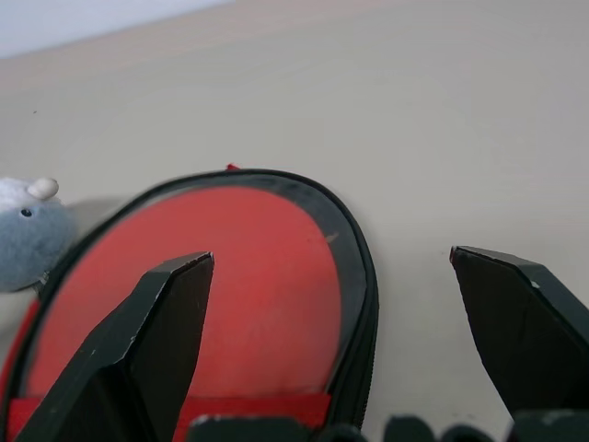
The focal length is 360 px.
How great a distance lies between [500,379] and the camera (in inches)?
3.08

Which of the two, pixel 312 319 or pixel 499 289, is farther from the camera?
pixel 312 319

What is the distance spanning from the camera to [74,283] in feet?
0.71

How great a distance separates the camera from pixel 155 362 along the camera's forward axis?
0.07 metres

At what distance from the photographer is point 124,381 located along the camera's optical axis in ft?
0.19

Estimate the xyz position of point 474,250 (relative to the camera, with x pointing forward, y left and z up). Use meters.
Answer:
(0.094, -0.048, -0.007)

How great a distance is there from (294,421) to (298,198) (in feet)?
0.54

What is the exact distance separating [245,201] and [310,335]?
96 millimetres

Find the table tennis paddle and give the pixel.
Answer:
(231,277)

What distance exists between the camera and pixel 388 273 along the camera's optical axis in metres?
0.18

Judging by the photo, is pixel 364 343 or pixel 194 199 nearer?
pixel 364 343

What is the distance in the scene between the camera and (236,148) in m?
0.28

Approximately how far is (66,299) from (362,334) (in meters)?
0.17

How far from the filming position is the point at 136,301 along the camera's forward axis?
0.226 ft

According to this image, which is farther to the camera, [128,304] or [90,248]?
[90,248]

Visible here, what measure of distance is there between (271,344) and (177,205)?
11.9 cm

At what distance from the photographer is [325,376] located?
0.15 meters

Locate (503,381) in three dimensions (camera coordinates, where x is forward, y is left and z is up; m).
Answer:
(0.077, -0.046, -0.035)
